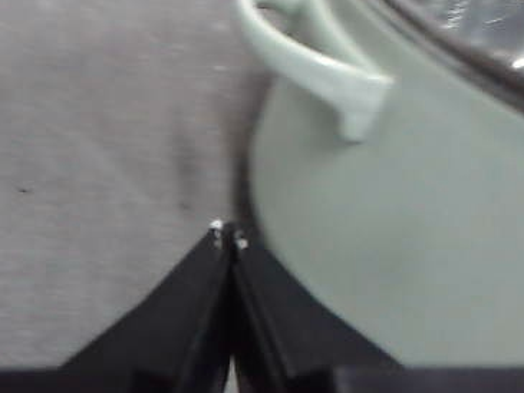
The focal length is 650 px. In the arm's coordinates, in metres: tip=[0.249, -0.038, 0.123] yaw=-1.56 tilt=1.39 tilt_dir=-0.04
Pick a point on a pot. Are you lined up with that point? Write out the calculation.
Pot: pixel (465, 147)
Where the gripper would land if it went straight down: below the picture
Gap right in the picture ≈ 0.065 m
Gap up in the picture ≈ 0.047 m
Picture right, in the arm's axes = (cos(yaw), sin(yaw)) = (cos(-1.56), sin(-1.56)) = (0.011, -1.000)
Picture up, in the arm's axes = (-sin(yaw), cos(yaw)) = (1.000, 0.011)
Move = gap right × picture right + gap up × picture up = 0.065 × (0.011, -1.000) + 0.047 × (1.000, 0.011) = (0.048, -0.064) m
New position = tip + move = (0.249, -0.038) + (0.048, -0.064) = (0.297, -0.102) m
Length of the move = √(0.048² + (-0.064)²) = 0.080 m
Lined up (within 0.02 m)? 0.080 ≥ 0.02, so no
